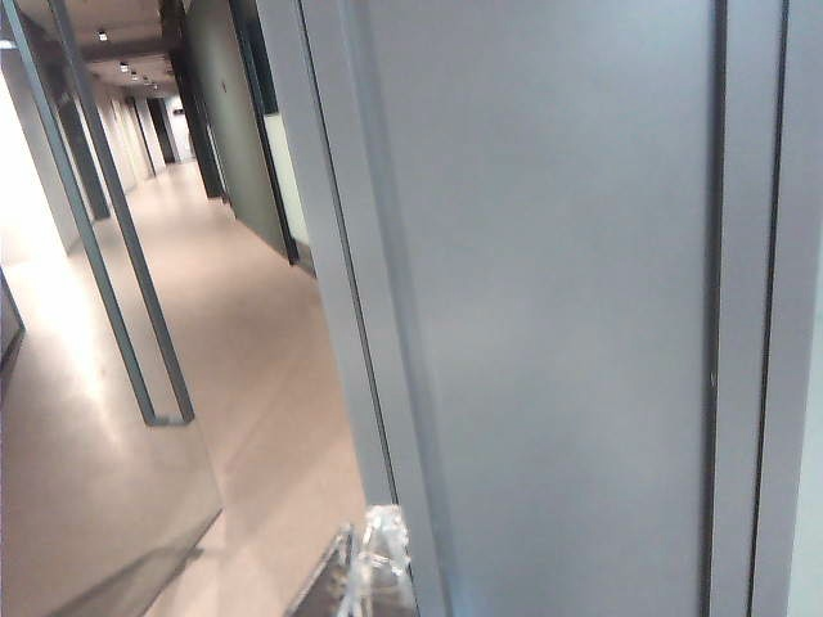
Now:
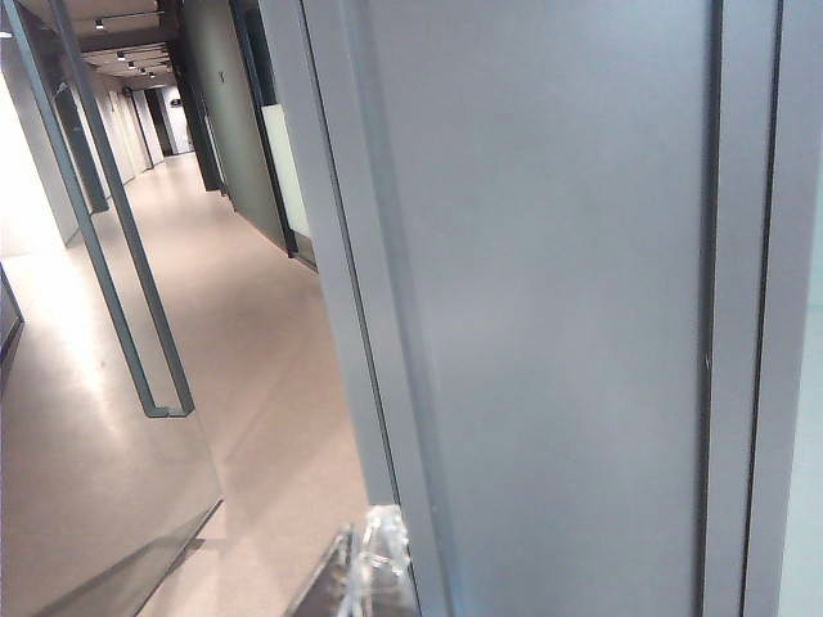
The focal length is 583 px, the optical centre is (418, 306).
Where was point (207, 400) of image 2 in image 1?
[207, 409]
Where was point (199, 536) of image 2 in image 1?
[199, 546]
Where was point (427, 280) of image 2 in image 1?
[428, 290]
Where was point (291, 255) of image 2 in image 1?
[292, 262]
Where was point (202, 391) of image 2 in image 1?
[202, 400]
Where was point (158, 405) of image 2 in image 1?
[159, 414]
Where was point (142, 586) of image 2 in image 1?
[141, 597]
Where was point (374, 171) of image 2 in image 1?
[374, 180]
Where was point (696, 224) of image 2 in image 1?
[700, 233]
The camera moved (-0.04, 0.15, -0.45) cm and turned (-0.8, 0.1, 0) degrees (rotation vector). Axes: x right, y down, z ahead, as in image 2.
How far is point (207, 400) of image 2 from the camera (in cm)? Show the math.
Match in image 1: (207, 409)
Lens distortion: small
Without the rotation = (207, 409) rotated by (0.8, -0.1, 0) degrees = (206, 401)
Shift in x = 206 − 207 = -1 px, too small to triangulate
Depth by eye ≈ 258.1 cm
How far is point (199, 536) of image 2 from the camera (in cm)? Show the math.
Match in image 1: (199, 546)
Lens distortion: small
Without the rotation = (199, 546) rotated by (0.8, -0.1, 0) degrees = (199, 537)
Shift in y = 537 − 536 = 1 px, too small to triangulate
Depth by eye ≈ 175.2 cm
